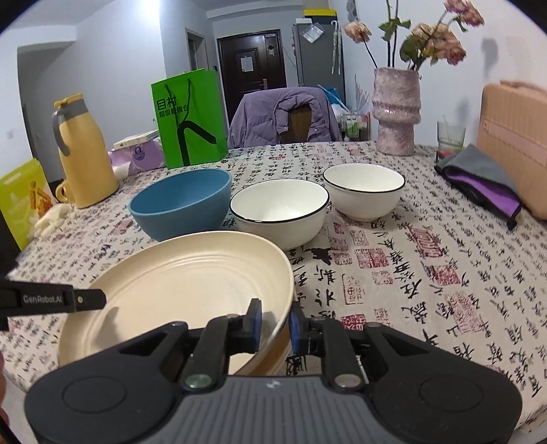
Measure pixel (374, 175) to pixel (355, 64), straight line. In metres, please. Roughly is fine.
2.46 metres
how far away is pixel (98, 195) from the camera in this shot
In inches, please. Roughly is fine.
22 inches
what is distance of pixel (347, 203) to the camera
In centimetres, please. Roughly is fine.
31 centimetres
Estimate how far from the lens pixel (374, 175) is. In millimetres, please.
368 millimetres
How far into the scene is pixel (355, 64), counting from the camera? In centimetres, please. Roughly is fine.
198 centimetres
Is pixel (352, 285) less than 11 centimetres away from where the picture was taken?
No
